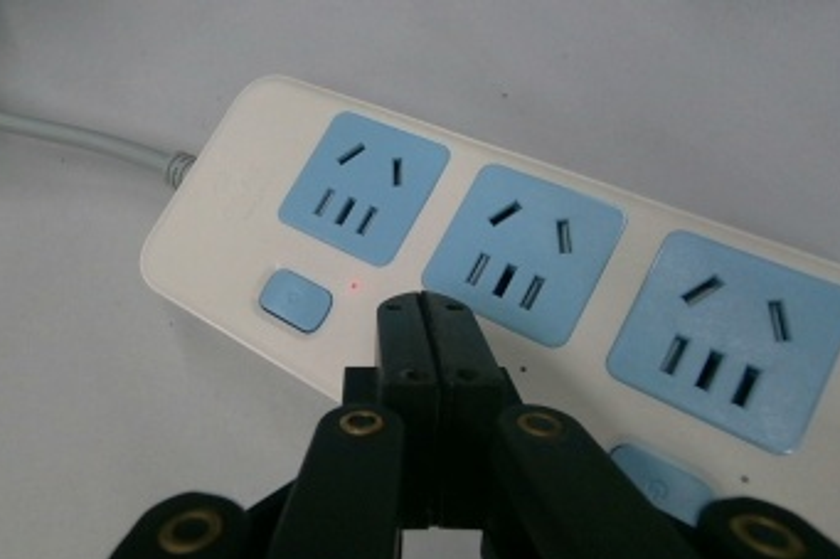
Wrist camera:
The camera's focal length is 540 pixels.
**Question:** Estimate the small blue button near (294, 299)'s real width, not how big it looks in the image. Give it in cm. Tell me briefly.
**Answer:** Somewhere near 1.1 cm.

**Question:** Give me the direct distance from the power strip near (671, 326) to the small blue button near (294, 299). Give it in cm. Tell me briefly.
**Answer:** Approximately 8.1 cm.

